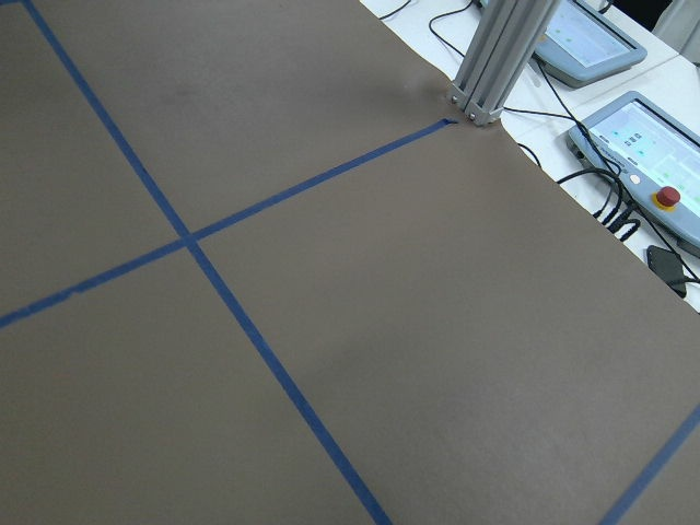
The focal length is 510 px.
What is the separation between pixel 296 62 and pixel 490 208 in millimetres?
297

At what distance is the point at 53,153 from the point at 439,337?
40.4 centimetres

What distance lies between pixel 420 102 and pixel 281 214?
25.5 cm

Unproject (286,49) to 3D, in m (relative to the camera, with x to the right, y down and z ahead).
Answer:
(-0.082, -0.265, 0.634)

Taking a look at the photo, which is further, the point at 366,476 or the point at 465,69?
the point at 465,69

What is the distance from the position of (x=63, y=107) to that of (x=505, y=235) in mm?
477

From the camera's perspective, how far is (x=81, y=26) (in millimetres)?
586

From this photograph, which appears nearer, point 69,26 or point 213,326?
point 213,326

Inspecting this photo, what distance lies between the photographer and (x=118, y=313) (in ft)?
1.349

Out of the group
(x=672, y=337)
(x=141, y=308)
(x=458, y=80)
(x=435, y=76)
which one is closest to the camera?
(x=141, y=308)

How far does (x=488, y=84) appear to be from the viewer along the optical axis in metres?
0.582

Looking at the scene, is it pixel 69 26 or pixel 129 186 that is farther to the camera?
pixel 69 26

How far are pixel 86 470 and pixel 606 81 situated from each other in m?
0.993

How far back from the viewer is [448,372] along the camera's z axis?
0.439 m

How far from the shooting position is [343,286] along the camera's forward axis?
46.6 cm

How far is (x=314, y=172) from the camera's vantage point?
21.01 inches

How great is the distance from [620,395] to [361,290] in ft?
0.834

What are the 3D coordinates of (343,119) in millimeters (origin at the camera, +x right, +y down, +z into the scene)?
(-9, -164, 586)

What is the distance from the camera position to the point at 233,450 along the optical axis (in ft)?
1.221

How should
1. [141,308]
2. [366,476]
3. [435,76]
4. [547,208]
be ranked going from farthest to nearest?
[435,76], [547,208], [141,308], [366,476]

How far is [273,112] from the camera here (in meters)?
0.571

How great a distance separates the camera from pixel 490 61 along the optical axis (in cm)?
56.5

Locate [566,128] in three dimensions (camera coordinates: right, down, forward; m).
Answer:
(0.351, -0.216, 0.826)
